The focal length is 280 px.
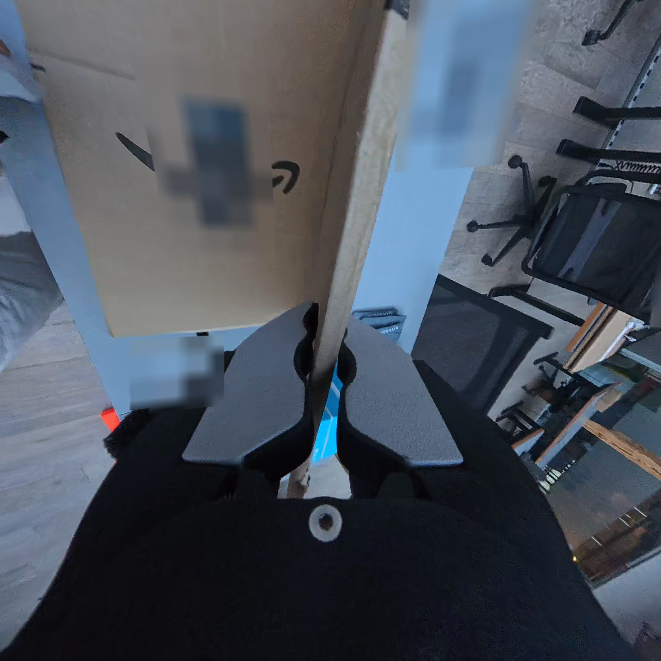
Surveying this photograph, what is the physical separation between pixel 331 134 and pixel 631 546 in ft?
25.63

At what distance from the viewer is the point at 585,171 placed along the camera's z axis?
2079 millimetres

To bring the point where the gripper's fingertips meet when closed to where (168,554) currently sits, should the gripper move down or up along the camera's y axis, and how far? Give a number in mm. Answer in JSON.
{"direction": "down", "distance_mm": 46}

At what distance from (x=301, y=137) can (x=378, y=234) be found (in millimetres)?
235

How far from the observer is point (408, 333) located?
0.82 meters

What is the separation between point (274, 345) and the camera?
0.322ft

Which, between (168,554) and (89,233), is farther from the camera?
(89,233)

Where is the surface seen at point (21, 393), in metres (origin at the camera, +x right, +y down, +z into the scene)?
(-1.236, 0.253, 1.111)

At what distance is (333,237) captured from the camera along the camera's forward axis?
9.0 centimetres

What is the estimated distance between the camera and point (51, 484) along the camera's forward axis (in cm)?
138.3

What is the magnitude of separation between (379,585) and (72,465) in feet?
6.46

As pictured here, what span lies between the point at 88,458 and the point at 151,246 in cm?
158.8

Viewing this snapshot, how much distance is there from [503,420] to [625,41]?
4570 mm

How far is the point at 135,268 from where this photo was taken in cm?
41.3

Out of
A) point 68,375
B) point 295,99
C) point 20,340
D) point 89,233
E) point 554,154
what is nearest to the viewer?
point 89,233

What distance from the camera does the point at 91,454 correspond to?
1398 mm

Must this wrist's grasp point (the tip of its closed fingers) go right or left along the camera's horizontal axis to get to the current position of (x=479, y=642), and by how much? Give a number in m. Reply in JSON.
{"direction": "right", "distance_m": 0.022}

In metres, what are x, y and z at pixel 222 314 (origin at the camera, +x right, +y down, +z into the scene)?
(-0.201, -0.030, 0.516)

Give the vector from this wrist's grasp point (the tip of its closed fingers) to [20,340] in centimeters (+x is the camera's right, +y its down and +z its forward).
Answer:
(-51.5, 2.7, 32.0)

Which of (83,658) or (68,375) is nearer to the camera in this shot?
(83,658)

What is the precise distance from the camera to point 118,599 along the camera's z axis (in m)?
0.04

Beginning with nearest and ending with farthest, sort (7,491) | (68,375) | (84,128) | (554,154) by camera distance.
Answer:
(84,128)
(68,375)
(7,491)
(554,154)

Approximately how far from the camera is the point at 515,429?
15.692 ft

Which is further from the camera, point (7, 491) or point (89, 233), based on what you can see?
point (7, 491)

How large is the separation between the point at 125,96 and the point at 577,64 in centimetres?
231.8

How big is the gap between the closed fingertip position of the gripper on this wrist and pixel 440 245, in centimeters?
64.3

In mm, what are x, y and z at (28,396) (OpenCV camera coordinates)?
(-1227, 266, 1125)
